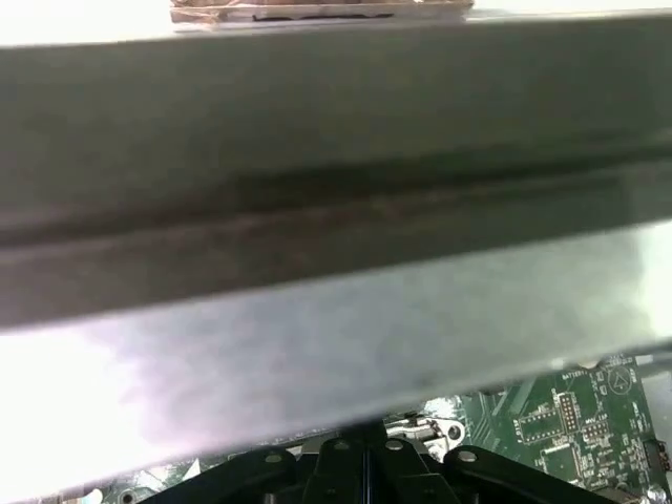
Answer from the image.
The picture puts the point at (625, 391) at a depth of 8 in.
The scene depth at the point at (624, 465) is 7 in.
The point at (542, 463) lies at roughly 7 in from the camera.
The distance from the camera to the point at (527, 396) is 7 in.
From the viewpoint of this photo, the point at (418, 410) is 7 in away.
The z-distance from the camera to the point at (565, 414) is 7 in.
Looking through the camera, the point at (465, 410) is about 7 in away.
